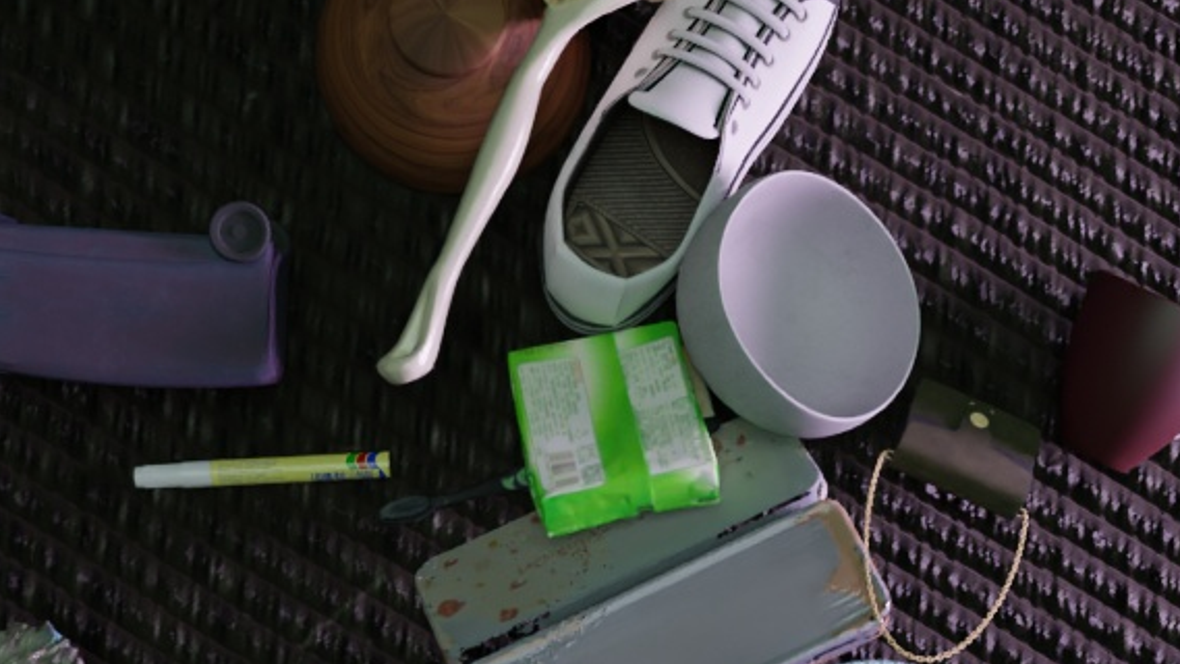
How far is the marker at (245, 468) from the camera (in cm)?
100.0
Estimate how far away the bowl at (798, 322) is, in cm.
98.0
